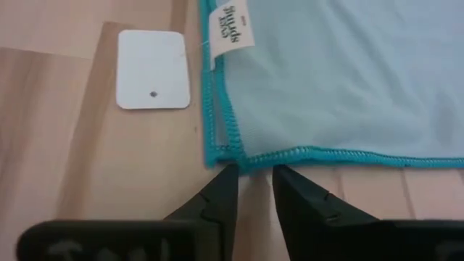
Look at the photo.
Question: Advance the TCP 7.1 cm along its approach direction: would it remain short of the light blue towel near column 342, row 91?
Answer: No.

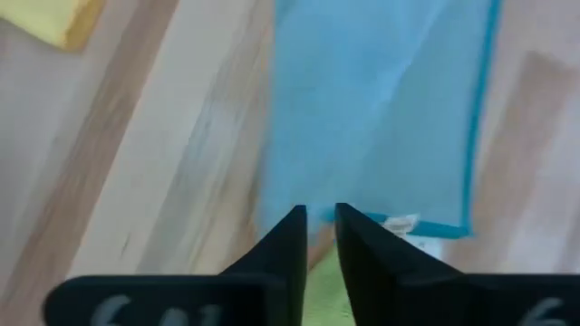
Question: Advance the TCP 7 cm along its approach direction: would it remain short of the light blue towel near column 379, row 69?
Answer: Yes.

